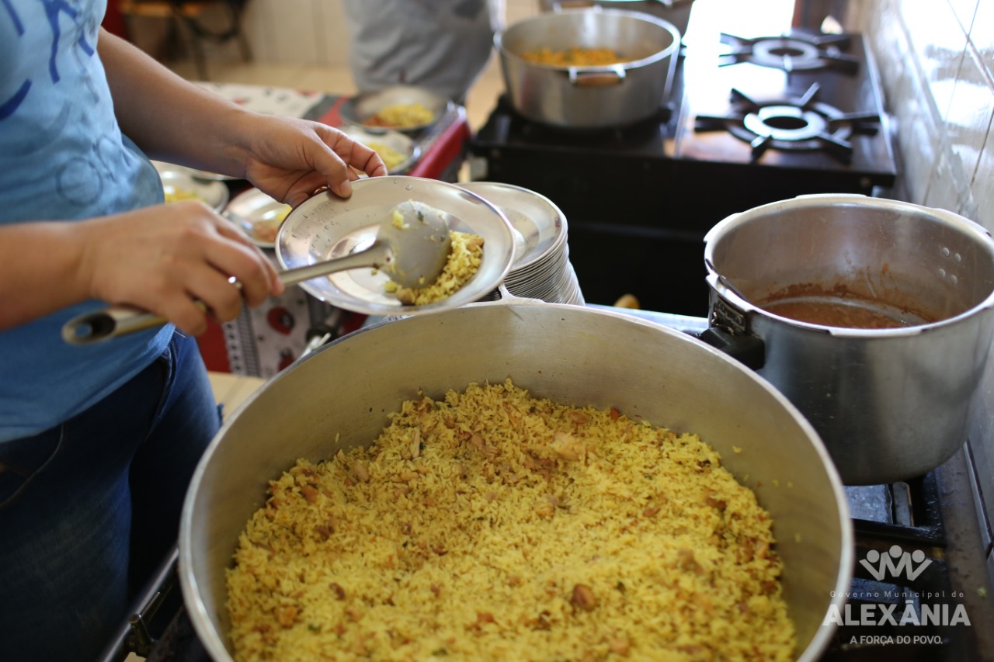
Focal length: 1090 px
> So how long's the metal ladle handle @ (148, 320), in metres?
0.246 m
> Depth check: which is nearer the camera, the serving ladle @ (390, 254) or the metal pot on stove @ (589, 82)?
the serving ladle
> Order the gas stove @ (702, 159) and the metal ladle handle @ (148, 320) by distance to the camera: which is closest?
the metal ladle handle
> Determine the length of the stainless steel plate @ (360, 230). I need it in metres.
0.223 m
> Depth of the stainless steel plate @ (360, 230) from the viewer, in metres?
1.043 m
